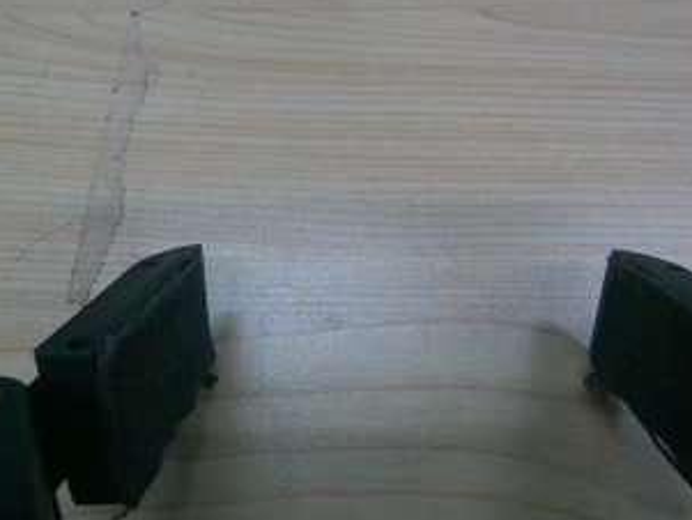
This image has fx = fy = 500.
Q: Which has more distance from the camera: point (194, 350) or point (477, 297)?
A: Point (477, 297).
Q: Which has more distance from the camera: point (265, 104) or point (385, 433)?
A: Point (265, 104).
Q: Which has more distance from the camera: point (451, 330) or point (31, 79)?
A: Point (31, 79).
Q: Straight-line distance, point (385, 433) to point (265, 104)? Round it. Don't use digits.
A: Nine centimetres.
Q: Camera distance of point (90, 130)? Round it. Don't use digits.
A: Fourteen centimetres.
